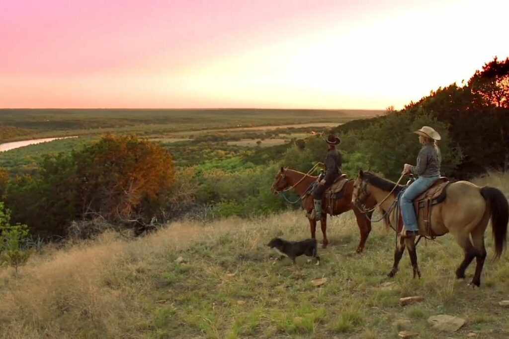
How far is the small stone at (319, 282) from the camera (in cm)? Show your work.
Edge pixels: (311, 283), (327, 280)
Actual span ≈ 29.8 cm
Span in pixels = √((327 − 311)² + (283 − 280)²) = 16 px
Focal length ≈ 420 px
Distance = focal length × actual span ÷ span in pixels = 420 × 29.8 ÷ 16 = 782.2 cm
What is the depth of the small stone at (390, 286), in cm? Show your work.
Edge pixels: (381, 286), (397, 285)
Actual span ≈ 27.9 cm
Span in pixels = √((397 − 381)² + (286 − 285)²) = 16 px
Distance = focal length × actual span ÷ span in pixels = 420 × 27.9 ÷ 16 = 732.4 cm
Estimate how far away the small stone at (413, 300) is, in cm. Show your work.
Edge pixels: (399, 302), (423, 298)
Actual span ≈ 36.7 cm
Span in pixels = √((423 − 399)² + (302 − 298)²) = 24 px
Distance = focal length × actual span ÷ span in pixels = 420 × 36.7 ÷ 24 = 642.3 cm
